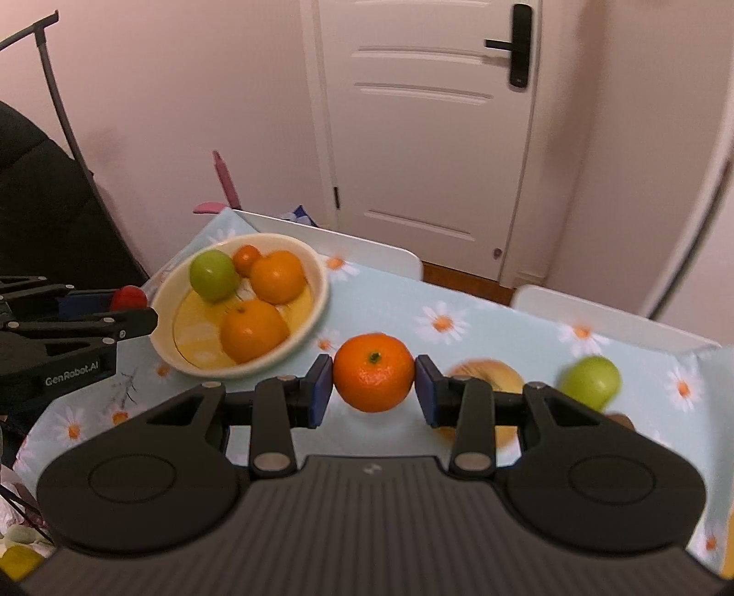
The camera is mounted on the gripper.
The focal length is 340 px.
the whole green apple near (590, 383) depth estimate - 228mm.
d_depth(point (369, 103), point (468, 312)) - 807mm.
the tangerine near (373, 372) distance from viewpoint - 132mm.
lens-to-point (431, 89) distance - 1020mm.
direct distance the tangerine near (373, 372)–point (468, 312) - 234mm.
